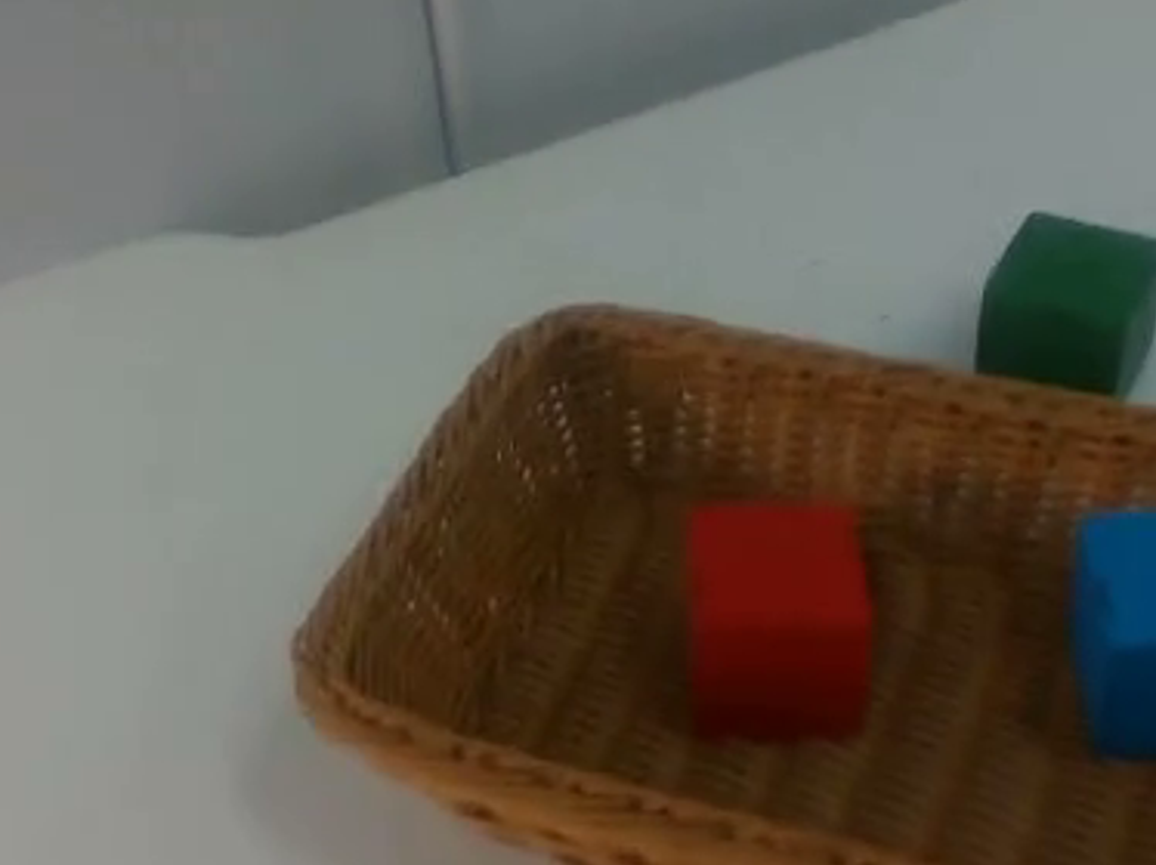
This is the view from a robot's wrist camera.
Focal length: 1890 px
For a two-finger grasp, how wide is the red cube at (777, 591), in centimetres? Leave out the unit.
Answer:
4.8
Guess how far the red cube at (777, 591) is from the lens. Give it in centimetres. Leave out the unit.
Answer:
51.9
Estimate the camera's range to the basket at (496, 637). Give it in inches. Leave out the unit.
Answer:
22.7
